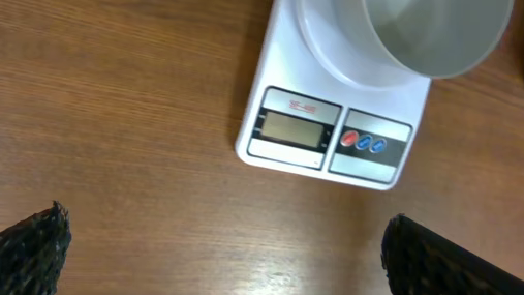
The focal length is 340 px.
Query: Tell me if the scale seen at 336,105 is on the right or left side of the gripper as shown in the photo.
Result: right
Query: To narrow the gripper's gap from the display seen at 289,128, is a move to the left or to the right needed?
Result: right
